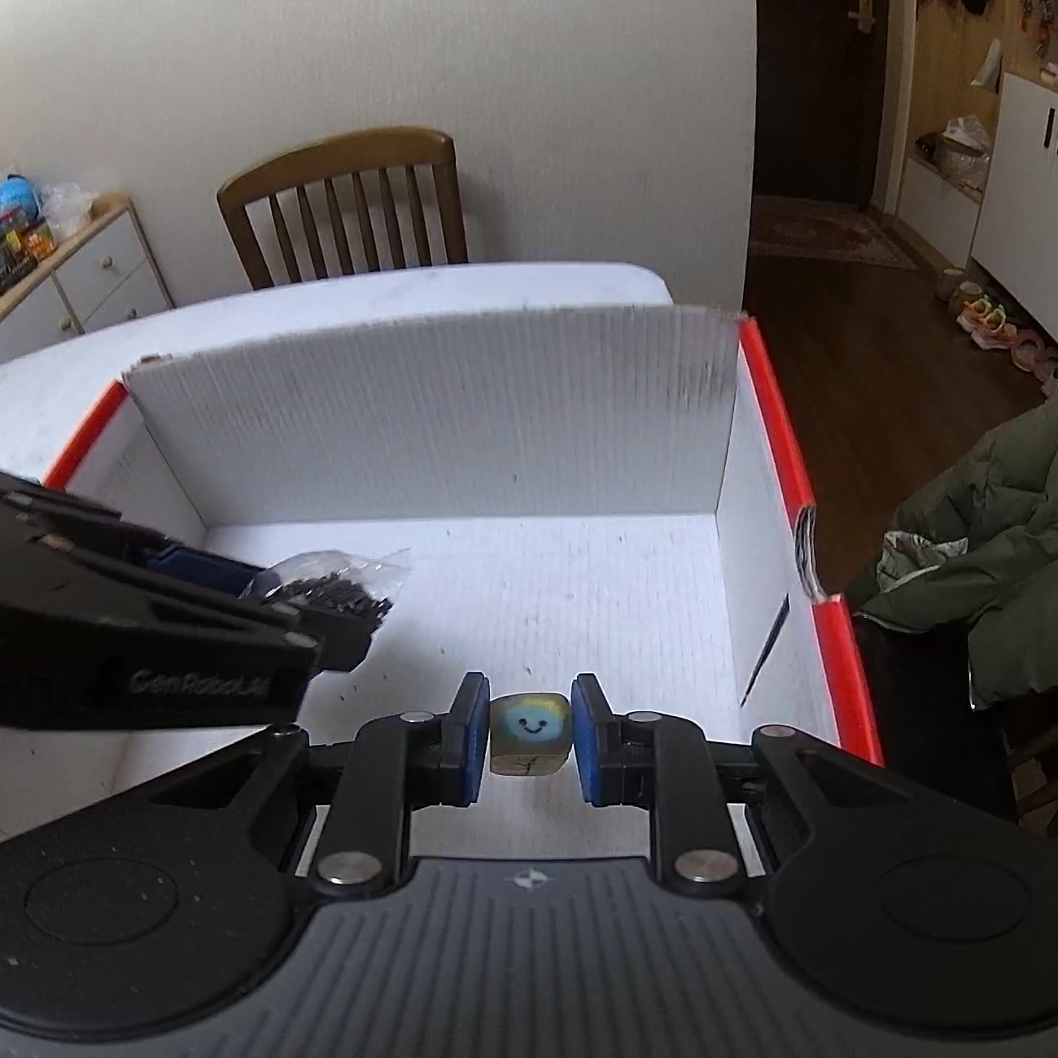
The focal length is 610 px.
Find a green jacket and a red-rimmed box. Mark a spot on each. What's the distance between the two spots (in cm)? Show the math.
Green jacket: pixel (1052, 538), depth ≈ 35.7 cm
Red-rimmed box: pixel (591, 487), depth ≈ 27.3 cm
Difference across the image ≈ 39.7 cm
Depth difference = 35.7 − 27.3 = 8.4 cm
Straight-line distance = √(difference across the image² + depth difference²) = √(39.7² + 8.4²) = 40.6 cm
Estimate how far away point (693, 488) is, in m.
0.267
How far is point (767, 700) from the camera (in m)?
0.179
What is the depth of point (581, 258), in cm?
114.4
